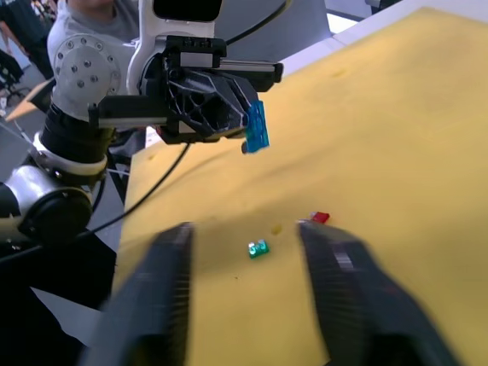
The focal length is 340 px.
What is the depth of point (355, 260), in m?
0.072
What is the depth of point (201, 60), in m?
0.188
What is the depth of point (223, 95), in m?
0.135
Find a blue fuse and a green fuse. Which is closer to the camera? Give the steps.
Blue fuse: at (257, 141), depth ~ 12.1 cm
Green fuse: at (259, 247), depth ~ 29.9 cm
Comparison: 12.1 < 29.9
Closer: blue fuse
